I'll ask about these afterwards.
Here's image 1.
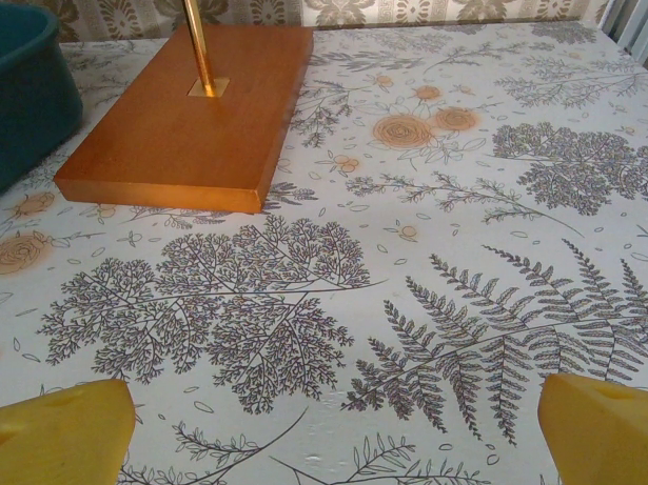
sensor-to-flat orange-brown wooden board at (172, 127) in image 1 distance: 26.3 centimetres.
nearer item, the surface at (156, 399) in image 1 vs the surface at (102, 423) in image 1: The surface at (102, 423) in image 1.
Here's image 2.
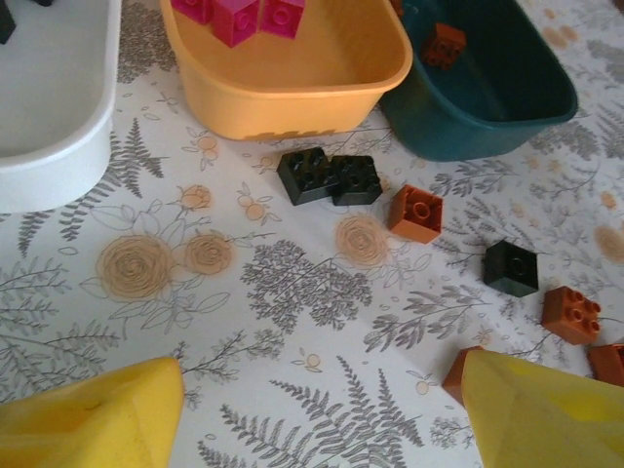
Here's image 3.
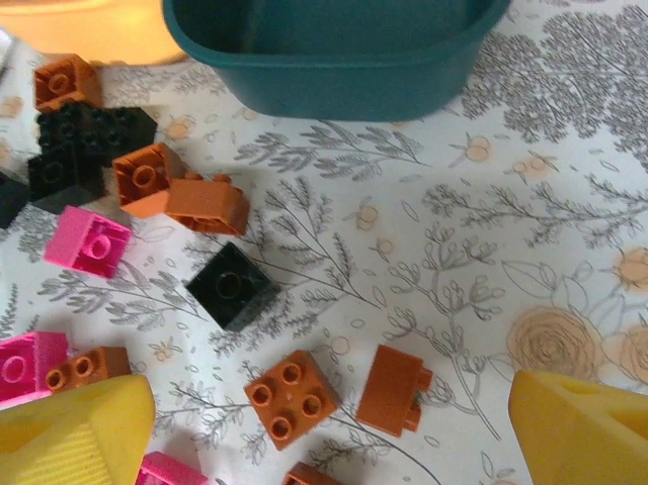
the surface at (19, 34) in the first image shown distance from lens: 28.0 centimetres.
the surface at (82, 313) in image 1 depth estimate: 19.5 centimetres.
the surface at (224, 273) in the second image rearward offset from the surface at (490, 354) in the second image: 14.5 centimetres.
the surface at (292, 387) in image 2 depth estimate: 21.5 centimetres.
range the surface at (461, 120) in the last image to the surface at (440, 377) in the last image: 13.5 centimetres.
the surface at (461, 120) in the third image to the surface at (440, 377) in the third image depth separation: 3.3 centimetres.
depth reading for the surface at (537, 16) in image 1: 40.6 centimetres.
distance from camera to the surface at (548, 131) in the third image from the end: 27.8 centimetres.
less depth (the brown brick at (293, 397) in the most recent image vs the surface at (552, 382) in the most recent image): The surface at (552, 382) in the most recent image.
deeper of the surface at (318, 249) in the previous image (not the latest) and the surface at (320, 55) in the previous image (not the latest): The surface at (320, 55) in the previous image (not the latest).
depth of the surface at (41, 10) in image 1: 27.1 centimetres.
